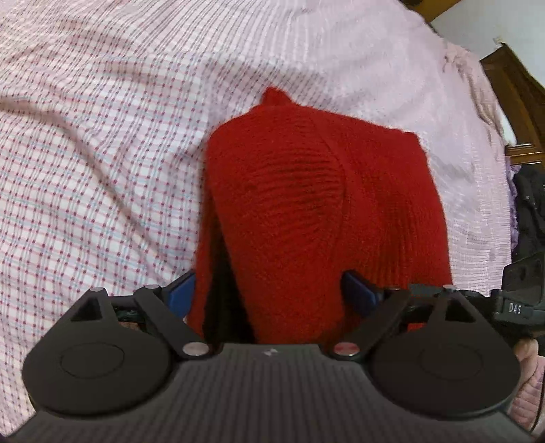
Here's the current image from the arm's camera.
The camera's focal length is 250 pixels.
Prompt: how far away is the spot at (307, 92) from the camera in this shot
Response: around 234 mm

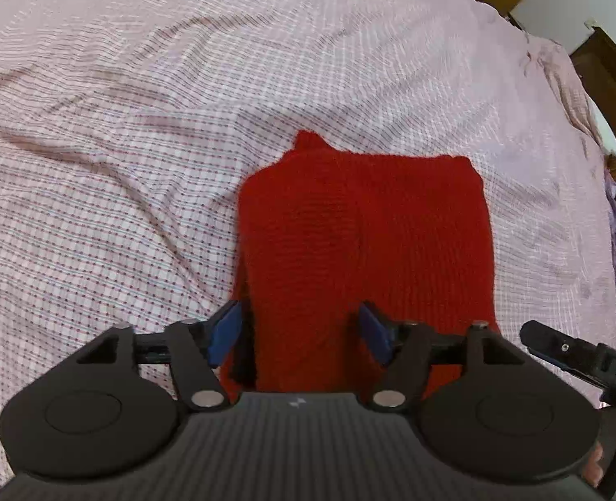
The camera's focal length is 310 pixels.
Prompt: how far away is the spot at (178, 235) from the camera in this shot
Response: around 219 mm

